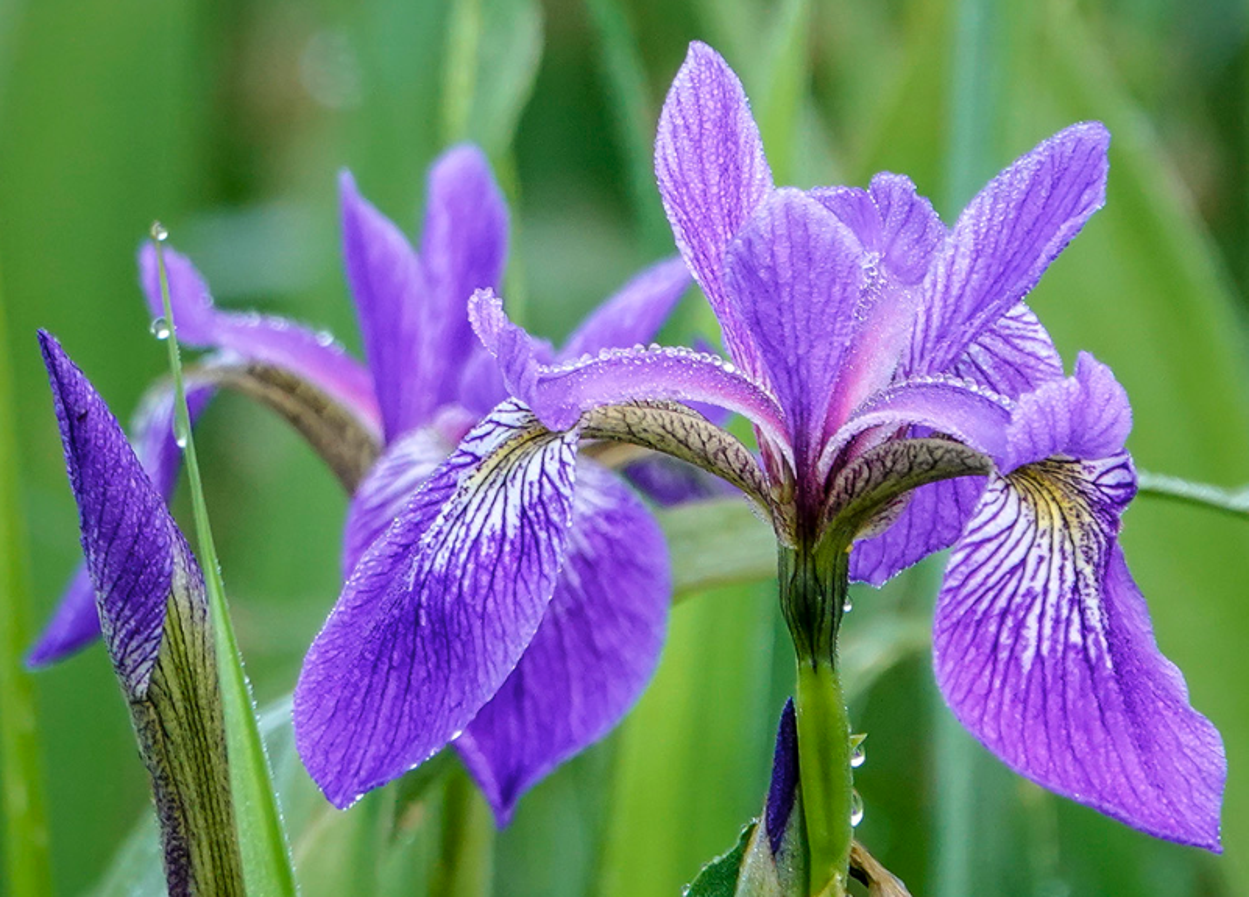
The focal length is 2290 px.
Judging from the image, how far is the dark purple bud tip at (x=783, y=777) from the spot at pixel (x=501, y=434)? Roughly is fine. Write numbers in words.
Four centimetres.
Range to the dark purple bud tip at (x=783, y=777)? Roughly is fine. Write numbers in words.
Twenty centimetres.
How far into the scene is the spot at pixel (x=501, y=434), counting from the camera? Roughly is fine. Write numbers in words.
Twenty-one centimetres.
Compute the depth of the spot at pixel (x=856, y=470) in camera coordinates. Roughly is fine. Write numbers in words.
Twenty-one centimetres.
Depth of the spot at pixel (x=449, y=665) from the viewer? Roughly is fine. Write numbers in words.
Twenty centimetres.
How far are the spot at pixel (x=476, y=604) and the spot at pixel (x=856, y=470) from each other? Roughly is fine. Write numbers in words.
Four centimetres.
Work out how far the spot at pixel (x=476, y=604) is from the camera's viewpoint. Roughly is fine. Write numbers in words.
Twenty-one centimetres.
